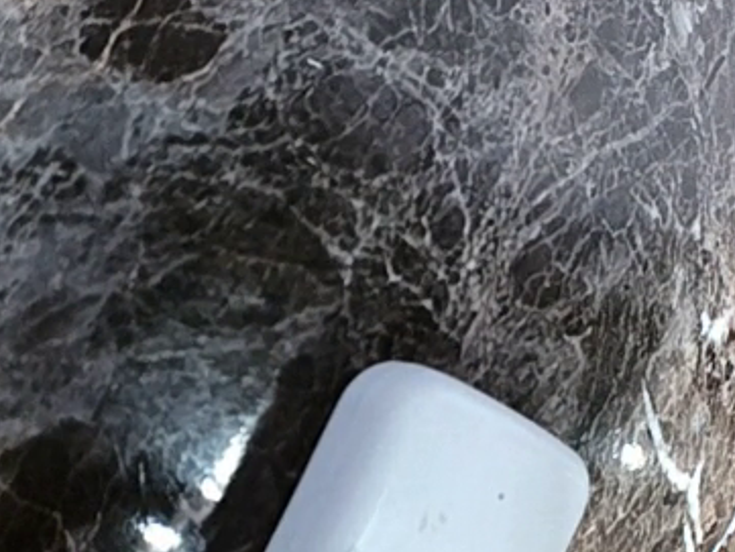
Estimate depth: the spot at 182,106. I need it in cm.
about 9.0 centimetres
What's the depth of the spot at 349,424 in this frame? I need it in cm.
about 9.7 centimetres
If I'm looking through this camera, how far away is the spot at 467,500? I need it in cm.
about 10.0 centimetres
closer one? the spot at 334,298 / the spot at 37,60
the spot at 37,60
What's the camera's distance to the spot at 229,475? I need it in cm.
about 9.8 centimetres
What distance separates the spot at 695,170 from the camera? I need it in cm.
about 16.2 centimetres
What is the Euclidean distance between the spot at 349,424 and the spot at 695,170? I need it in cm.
about 11.7 centimetres
